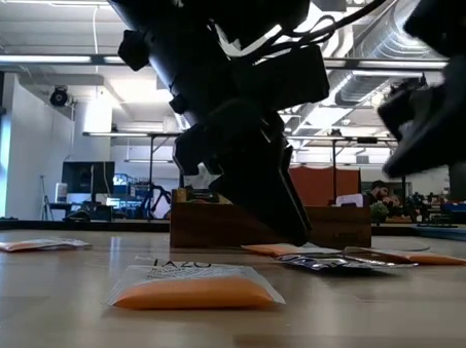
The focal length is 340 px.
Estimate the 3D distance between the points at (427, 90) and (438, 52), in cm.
3.6
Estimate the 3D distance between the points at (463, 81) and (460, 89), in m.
0.005
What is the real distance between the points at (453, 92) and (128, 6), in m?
0.25
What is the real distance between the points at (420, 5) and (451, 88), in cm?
6.6
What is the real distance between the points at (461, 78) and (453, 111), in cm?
2.2
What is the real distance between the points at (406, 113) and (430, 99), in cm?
8.1
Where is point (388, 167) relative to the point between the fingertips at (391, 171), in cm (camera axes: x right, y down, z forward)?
-0.3, -0.3, -0.2
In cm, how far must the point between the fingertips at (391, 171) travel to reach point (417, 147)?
2.1
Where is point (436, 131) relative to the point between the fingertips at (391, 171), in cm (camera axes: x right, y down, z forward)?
2.2, -2.5, -1.1
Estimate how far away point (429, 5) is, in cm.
21.9
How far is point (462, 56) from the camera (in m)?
0.24
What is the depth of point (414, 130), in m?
0.23
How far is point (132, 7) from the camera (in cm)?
28.4
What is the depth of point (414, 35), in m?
0.25
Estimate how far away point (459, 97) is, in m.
0.21
